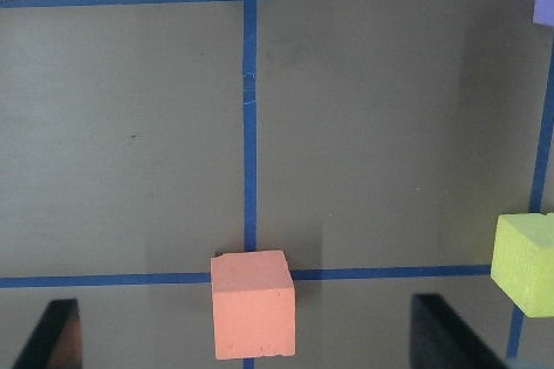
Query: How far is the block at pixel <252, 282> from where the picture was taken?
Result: 0.412m
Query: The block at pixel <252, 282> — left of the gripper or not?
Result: no
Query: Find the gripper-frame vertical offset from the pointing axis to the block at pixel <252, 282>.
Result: down: 0.098m
